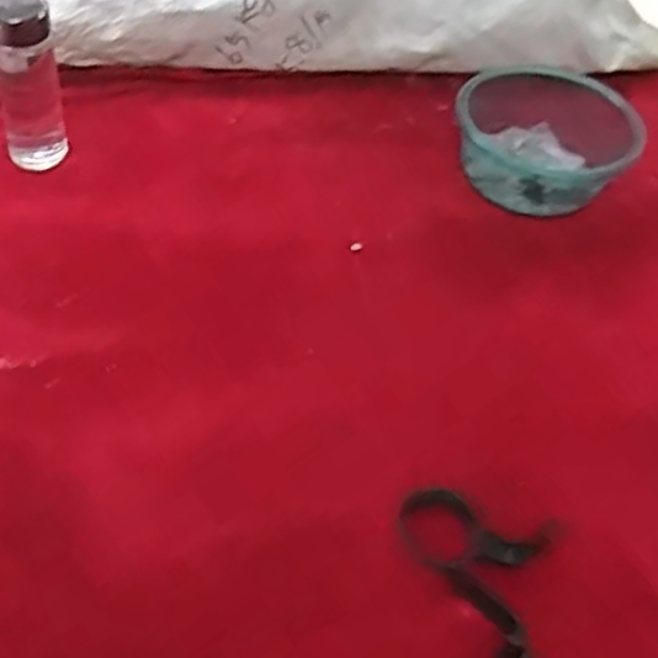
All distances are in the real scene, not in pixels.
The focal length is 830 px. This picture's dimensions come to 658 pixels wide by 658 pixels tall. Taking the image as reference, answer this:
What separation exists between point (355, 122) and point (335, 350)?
0.35 m

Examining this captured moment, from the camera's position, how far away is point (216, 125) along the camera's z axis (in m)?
0.96

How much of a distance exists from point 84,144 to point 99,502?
0.44 metres

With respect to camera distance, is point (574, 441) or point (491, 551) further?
point (574, 441)

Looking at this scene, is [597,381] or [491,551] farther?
[597,381]

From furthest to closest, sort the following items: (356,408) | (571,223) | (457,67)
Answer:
(457,67)
(571,223)
(356,408)

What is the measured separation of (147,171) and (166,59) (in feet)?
0.60

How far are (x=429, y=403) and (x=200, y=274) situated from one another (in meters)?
0.26

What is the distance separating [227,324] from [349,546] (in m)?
0.23

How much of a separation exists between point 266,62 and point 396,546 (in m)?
0.62

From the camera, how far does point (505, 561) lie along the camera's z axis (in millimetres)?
693

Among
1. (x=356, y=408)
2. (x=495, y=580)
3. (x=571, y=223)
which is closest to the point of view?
(x=495, y=580)

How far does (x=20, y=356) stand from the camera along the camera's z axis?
0.74 metres

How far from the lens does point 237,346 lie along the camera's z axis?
771mm

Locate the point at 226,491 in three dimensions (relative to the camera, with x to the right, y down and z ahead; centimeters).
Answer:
(-8.7, 13.5, 69.3)

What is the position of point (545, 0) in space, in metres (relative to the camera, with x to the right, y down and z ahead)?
(0.266, -0.410, 1.059)

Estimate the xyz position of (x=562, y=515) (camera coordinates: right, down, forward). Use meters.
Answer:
(0.192, 0.155, 0.728)

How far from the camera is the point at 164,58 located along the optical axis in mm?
996

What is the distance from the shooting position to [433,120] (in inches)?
41.09

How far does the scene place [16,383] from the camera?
728mm

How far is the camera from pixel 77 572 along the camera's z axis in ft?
2.10

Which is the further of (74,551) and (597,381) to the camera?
(597,381)

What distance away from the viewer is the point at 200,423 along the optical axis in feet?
2.37
